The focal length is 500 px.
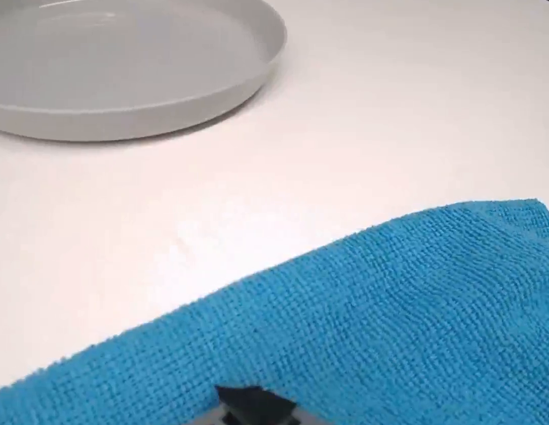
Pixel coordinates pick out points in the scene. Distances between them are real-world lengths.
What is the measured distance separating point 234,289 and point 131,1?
0.800ft

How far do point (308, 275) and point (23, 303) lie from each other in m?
0.088

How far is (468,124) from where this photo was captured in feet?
0.844

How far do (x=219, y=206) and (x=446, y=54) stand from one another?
0.217 m

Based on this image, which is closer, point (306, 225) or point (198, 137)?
point (306, 225)

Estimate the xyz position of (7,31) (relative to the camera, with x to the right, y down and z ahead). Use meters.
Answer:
(-0.150, -0.105, 0.271)

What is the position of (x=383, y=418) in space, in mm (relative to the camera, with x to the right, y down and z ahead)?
(29, 53, 121)

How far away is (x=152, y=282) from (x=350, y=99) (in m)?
0.155

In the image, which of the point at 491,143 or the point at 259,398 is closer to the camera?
the point at 259,398

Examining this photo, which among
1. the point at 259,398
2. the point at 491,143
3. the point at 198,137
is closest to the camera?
the point at 259,398

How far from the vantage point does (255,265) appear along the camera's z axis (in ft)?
0.538

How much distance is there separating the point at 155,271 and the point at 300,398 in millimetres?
63

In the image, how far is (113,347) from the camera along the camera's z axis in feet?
0.410

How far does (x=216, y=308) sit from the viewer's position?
0.456 feet

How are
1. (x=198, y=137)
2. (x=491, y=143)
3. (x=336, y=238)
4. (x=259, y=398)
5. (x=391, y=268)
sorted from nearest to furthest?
(x=259, y=398), (x=391, y=268), (x=336, y=238), (x=198, y=137), (x=491, y=143)

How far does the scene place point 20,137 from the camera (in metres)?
0.204

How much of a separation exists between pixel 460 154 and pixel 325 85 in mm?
81

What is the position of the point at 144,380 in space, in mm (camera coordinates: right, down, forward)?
(-33, 42, 120)

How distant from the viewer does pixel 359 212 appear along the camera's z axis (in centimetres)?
19.2

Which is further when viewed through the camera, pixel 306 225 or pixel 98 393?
pixel 306 225

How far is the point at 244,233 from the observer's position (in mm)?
176

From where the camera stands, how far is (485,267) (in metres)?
0.164

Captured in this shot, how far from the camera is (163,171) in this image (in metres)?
0.197
